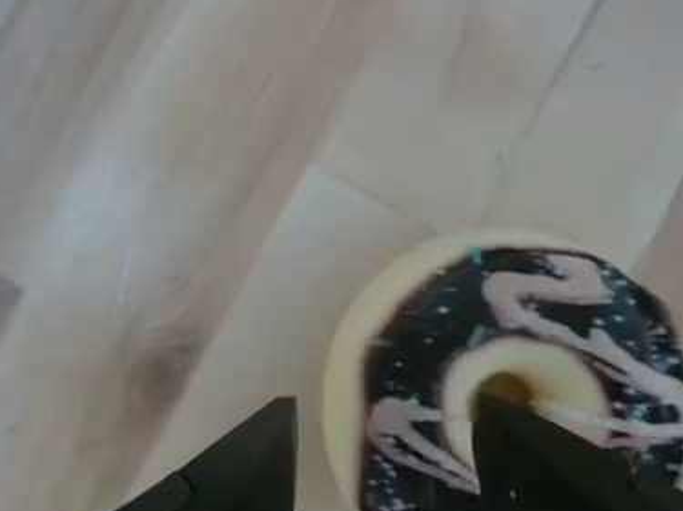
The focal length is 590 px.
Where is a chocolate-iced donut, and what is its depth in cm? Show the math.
Pixel: (503, 313)
Edge pixels: (346, 497), (648, 295)
Span in the image = sqrt((648 - 346)^2 + (497 - 295)^2) = 363 px
Actual span ≈ 7.8 cm
Distance = focal length * actual span / span in the image = 590 * 7.8 / 363 = 12.7 cm
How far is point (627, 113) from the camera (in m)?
0.153
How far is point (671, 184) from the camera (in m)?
0.155
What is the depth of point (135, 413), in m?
0.140
